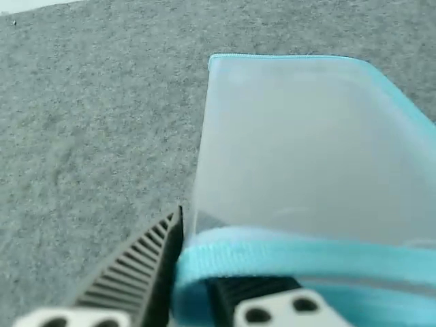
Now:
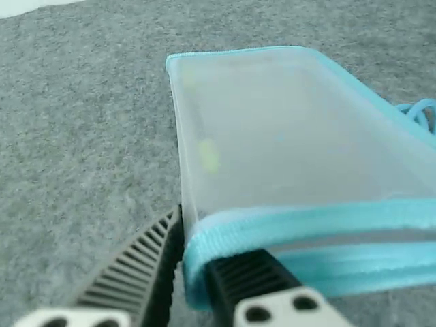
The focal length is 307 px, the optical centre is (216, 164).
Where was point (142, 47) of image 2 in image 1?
[227, 34]
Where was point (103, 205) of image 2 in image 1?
[183, 186]
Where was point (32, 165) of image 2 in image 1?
[118, 139]
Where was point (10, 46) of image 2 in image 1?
[101, 24]
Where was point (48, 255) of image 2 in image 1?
[130, 226]
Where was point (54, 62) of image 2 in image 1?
[141, 43]
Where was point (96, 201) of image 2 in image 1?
[176, 181]
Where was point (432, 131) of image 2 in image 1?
out of view
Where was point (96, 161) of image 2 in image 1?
[178, 142]
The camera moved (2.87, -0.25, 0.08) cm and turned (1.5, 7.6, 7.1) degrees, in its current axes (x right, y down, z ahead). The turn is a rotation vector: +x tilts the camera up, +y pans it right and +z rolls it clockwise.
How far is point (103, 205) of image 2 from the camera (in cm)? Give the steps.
Match in image 1: (183, 186)
Lens distortion: small
Corrected for the turn = (183, 186) rotated by (-1.5, -7.6, -7.1) degrees = (145, 201)
Shift in x = 145 - 103 = 42 px
Pixels from centre = 145 - 216 = -71 px
Depth = (focal length * move right - pixels from centre * move ahead) / shift = (307 * 2.87 - (-71) * 0.08) / 42 = (881.09 - (-5.68)) / 42 = 886.77 / 42 = 21.1 cm
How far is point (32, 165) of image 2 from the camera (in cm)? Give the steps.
Match in image 1: (118, 139)
Lens distortion: small
Corrected for the turn = (118, 139) rotated by (-1.5, -7.6, -7.1) degrees = (69, 161)
Shift in x = 69 - 32 = 37 px
Pixels from centre = 69 - 216 = -147 px
Depth = (focal length * move right - pixels from centre * move ahead) / shift = (307 * 2.87 - (-147) * 0.08) / 37 = (881.09 - (-11.76)) / 37 = 892.85 / 37 = 24.1 cm
